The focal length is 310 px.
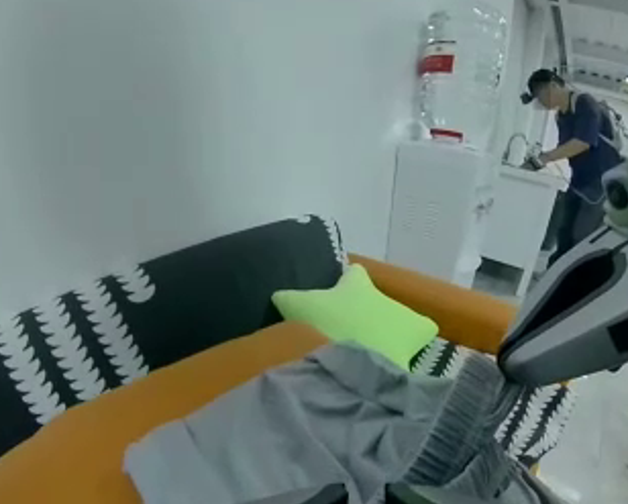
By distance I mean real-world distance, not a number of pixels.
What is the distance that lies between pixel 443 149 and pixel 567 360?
3.030 feet

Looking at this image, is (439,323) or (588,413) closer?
(439,323)

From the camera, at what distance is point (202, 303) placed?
0.528 meters

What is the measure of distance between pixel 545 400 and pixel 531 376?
20.61 inches

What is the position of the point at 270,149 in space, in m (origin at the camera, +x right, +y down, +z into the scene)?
(-0.094, -0.216, 0.668)

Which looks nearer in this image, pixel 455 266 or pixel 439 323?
pixel 439 323

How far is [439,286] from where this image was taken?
0.672m

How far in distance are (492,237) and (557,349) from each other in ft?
6.849

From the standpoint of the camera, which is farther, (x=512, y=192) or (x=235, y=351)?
(x=512, y=192)

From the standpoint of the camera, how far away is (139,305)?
1.494 feet

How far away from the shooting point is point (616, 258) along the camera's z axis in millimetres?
120

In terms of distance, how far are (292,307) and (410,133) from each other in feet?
2.575

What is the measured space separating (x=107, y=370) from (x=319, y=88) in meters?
0.706

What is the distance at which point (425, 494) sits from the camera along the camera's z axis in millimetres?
75

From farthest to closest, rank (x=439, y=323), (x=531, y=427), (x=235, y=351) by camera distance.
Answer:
(x=439, y=323)
(x=531, y=427)
(x=235, y=351)

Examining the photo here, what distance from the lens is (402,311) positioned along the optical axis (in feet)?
1.966

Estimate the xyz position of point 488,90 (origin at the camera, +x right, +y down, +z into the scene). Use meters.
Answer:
(0.526, -0.543, 0.878)

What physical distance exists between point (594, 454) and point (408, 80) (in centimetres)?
148.5

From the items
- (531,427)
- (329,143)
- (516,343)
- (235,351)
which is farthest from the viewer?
(329,143)

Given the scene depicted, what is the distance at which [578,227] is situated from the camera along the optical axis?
1.717 m

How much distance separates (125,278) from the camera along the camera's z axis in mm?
464

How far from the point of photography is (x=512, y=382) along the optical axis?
0.137 metres

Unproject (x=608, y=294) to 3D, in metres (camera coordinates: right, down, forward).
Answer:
(0.142, 0.012, 0.109)
